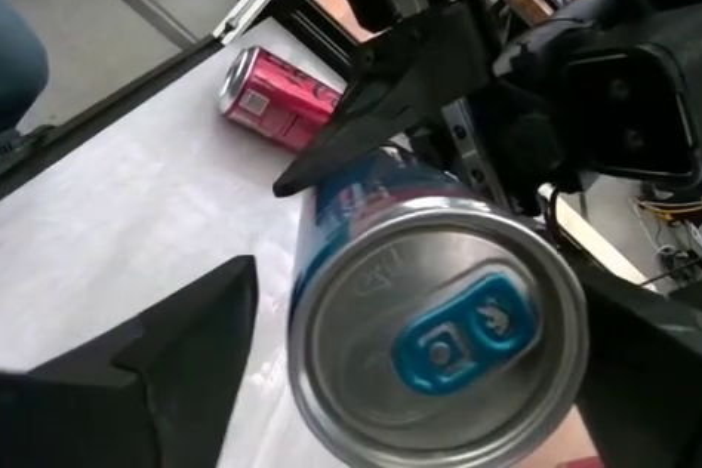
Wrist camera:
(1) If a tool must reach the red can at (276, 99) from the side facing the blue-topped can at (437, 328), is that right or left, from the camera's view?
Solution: right
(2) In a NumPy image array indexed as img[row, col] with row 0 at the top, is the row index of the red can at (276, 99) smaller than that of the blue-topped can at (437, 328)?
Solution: yes
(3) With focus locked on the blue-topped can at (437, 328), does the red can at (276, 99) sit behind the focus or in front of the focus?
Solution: behind the focus
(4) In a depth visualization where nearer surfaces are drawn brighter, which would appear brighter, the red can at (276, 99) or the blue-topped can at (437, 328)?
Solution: the blue-topped can
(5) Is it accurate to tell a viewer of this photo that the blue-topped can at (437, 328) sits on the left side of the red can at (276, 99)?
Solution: no
